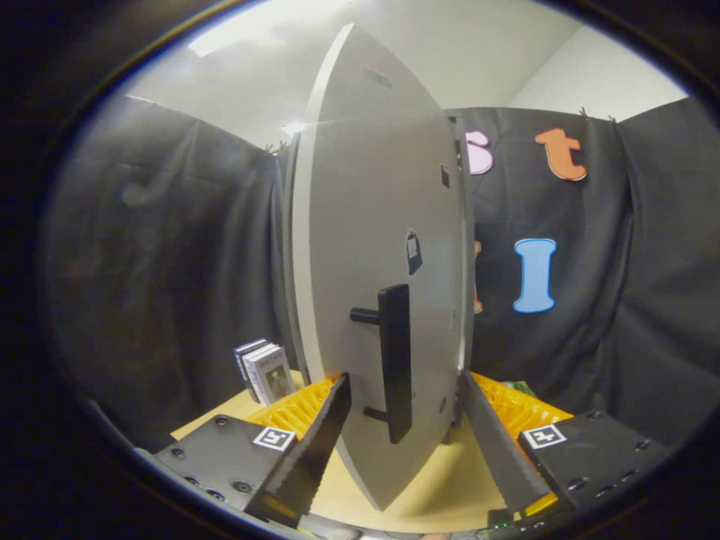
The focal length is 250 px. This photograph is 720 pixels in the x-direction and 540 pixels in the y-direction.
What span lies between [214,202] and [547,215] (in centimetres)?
130.1

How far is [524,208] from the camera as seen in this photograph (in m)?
0.705

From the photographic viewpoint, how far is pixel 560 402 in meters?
0.716

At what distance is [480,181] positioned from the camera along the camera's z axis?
2.561 feet

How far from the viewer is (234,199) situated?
38.46 inches

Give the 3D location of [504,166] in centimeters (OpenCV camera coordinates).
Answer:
(50.6, -45.6, 71.8)

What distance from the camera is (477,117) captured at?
735mm

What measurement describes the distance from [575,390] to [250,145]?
210.7 cm

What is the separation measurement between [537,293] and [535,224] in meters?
0.297

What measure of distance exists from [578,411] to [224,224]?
1974mm

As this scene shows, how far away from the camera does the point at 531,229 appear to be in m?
0.705

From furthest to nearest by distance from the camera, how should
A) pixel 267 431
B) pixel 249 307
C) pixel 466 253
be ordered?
1. pixel 249 307
2. pixel 466 253
3. pixel 267 431

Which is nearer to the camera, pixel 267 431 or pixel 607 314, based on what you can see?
pixel 267 431

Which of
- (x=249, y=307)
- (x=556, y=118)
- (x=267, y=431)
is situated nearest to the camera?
(x=267, y=431)

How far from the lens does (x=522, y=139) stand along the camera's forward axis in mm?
653

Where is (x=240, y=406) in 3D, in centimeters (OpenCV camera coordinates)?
(-50.2, 57.9, 72.7)

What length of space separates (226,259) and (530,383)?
147.7 centimetres

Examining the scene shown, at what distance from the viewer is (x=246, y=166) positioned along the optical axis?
1.016 m

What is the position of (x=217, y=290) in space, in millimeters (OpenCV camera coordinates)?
(-602, 88, 904)

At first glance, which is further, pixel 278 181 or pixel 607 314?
pixel 278 181

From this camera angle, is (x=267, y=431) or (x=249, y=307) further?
(x=249, y=307)

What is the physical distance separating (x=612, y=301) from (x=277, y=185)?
5.277 ft

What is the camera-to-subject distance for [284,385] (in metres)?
0.797
